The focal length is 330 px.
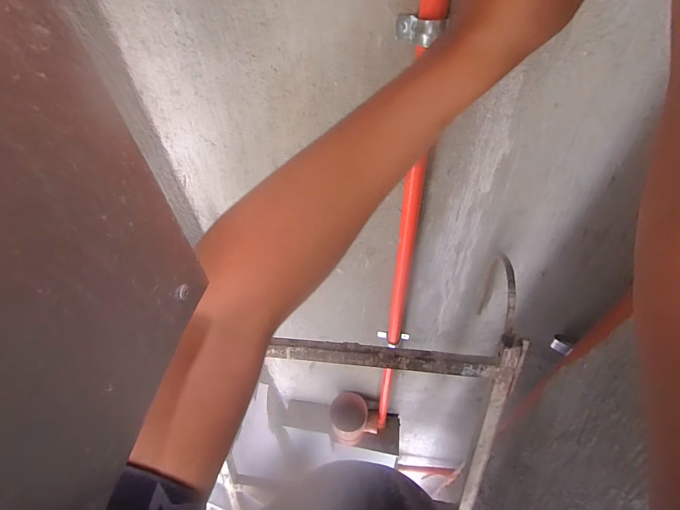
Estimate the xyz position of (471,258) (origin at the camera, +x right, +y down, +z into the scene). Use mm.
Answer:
(215, 6, 544)

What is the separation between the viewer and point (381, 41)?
0.344 meters

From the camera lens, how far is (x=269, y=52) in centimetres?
37.1

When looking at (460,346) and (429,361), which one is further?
(460,346)

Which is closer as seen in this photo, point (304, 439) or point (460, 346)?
point (460, 346)

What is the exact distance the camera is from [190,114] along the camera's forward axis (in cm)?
44.2

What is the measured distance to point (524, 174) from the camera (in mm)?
423

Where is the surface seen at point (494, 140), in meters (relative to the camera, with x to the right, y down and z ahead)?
(0.186, -0.137, 0.401)

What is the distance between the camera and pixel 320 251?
231 mm

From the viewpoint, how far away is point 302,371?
97.3cm

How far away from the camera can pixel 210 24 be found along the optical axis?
0.361 m

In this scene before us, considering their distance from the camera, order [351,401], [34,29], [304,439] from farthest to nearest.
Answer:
[304,439] → [351,401] → [34,29]

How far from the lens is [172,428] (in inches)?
7.51

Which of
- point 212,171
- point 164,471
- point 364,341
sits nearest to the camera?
point 164,471

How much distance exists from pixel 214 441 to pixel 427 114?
24.5 centimetres

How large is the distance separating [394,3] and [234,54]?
182 mm

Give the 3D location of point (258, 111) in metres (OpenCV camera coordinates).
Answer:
(-0.103, -0.181, 0.421)

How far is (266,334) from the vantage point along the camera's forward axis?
9.68 inches

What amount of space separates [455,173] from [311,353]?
32.5 centimetres

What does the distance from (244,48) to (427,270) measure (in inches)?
16.47

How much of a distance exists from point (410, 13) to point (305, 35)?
10.9 centimetres

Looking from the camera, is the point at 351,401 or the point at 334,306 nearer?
the point at 334,306

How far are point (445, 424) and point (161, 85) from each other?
47.98 inches
